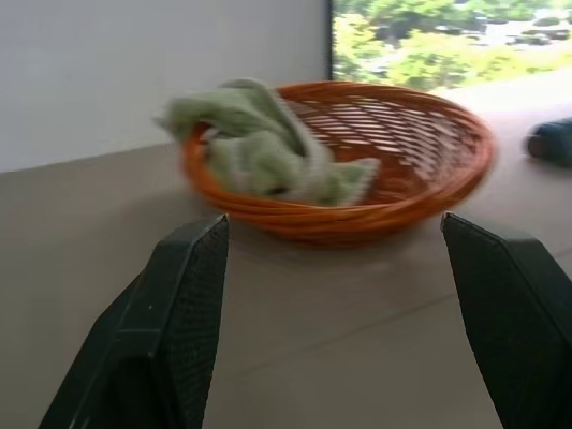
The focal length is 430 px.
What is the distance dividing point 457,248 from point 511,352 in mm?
31

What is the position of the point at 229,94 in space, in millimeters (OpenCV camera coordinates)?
(-49, -104, 369)

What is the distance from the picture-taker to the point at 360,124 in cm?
44.6

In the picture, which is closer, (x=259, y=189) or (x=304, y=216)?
(x=304, y=216)

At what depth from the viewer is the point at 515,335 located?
0.228 ft

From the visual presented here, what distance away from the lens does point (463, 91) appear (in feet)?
2.352

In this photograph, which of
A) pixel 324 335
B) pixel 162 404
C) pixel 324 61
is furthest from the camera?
pixel 324 61

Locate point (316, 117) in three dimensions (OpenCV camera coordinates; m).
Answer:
(0.032, -0.103, 0.448)

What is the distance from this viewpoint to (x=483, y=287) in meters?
0.082

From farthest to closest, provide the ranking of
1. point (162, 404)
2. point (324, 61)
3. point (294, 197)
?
point (324, 61)
point (294, 197)
point (162, 404)

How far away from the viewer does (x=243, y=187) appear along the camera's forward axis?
342 mm

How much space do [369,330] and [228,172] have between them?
168 millimetres

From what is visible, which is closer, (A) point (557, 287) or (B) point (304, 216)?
(A) point (557, 287)

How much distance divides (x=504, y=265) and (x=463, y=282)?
0.021m

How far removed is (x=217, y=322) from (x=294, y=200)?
257 mm

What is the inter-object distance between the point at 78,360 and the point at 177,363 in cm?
1.4

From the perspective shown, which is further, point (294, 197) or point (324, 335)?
point (294, 197)

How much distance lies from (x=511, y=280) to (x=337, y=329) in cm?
22.2

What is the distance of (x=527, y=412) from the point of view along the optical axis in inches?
2.64

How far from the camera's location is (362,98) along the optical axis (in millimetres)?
444

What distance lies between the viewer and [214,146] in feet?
1.204

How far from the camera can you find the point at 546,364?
2.44 inches

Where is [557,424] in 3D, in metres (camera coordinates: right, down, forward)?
(0.042, 0.032, 0.064)
